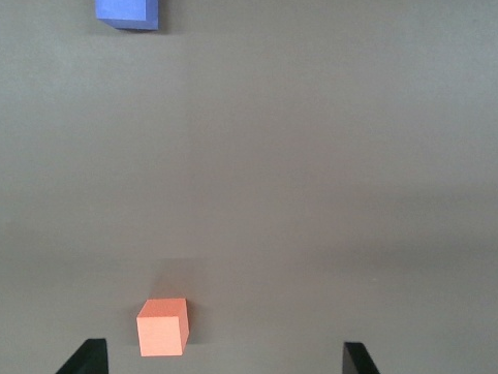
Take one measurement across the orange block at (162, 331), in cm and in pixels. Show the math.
True size ≈ 8.3 cm
Endpoints: (162, 299), (162, 355)
Size in the image = 355 - 299 = 56 px
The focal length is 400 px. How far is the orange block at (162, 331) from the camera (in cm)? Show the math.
Depth = focal length · true size / size in the image = 400 · 8.3 / 56 = 59.3 cm
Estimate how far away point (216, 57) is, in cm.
53.8
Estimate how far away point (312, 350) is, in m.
0.643
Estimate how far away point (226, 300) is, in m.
0.622
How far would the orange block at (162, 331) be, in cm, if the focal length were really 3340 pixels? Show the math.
Depth = focal length · true size / size in the image = 3340 · 8.3 / 56 = 495.0 cm
